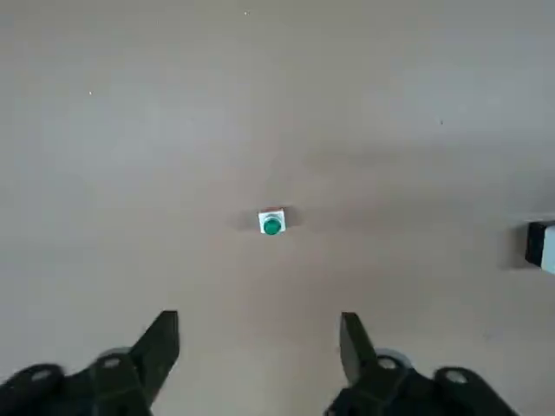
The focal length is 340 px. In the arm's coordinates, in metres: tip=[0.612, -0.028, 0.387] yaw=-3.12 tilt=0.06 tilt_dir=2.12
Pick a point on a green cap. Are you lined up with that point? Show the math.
Green cap: pixel (270, 224)
Spot straight below the gripper: (270, 201)
Gap right in the picture ≈ 0.002 m
Gap up in the picture ≈ -0.023 m
Picture right, in the arm's axes = (cos(yaw), sin(yaw)) = (cos(-3.12), sin(-3.12)) = (-1.000, -0.022)
Picture up, in the arm's axes = (-sin(yaw), cos(yaw)) = (0.022, -1.000)
Move = gap right · picture right + gap up · picture up = 0.002 · (-1.000, -0.022) + (-0.023) · (0.022, -1.000) = (-0.003, 0.023) m
Goal = tip + move = (0.612, -0.028) + (-0.003, 0.023) = (0.609, -0.005) m
Distance to move = √((-0.003)² + 0.023²) = 0.023 m
Lined up (within 0.02 m)? 0.023 ≥ 0.02, so no
